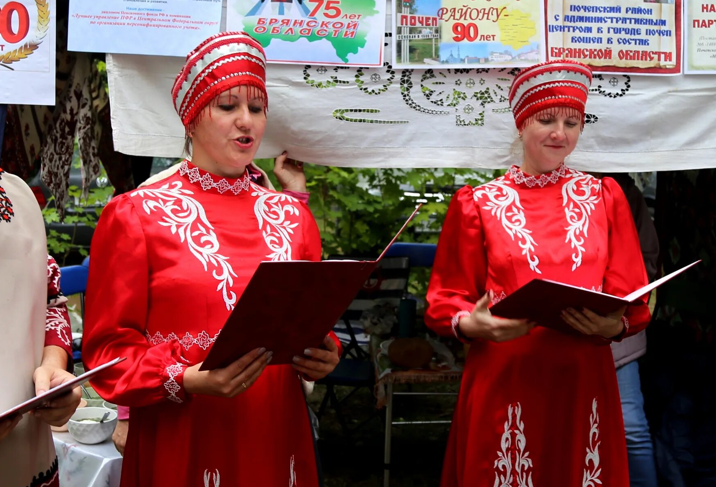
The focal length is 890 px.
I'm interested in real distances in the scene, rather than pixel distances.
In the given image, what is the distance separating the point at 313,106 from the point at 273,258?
114 cm

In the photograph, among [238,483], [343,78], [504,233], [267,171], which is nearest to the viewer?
[238,483]

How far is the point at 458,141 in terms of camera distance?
3.33 metres

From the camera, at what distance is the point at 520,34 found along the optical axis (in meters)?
3.25

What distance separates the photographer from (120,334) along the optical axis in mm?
2091

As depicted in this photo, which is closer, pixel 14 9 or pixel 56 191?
pixel 14 9

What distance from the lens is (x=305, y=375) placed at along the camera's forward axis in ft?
7.61

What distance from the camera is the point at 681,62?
133 inches

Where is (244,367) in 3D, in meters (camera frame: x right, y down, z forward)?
(-0.26, 0.28, 2.00)

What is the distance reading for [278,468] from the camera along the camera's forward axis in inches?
88.0

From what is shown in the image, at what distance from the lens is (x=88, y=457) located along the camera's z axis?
2944 millimetres

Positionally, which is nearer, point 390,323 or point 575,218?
point 575,218

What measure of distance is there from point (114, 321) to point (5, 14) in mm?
1401

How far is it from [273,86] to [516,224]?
1.04 metres

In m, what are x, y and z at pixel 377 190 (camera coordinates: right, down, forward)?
(0.12, -0.34, 5.74)

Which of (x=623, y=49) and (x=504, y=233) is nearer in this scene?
(x=504, y=233)

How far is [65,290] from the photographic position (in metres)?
3.96

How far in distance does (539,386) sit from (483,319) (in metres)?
0.33

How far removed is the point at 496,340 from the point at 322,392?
3806 millimetres

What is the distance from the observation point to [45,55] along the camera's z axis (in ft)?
9.76

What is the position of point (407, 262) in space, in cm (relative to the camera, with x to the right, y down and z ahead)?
(28, 11, 504)

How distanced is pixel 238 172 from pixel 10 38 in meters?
1.16

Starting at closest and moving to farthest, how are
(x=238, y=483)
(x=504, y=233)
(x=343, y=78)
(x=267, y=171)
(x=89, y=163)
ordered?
(x=238, y=483), (x=504, y=233), (x=343, y=78), (x=89, y=163), (x=267, y=171)
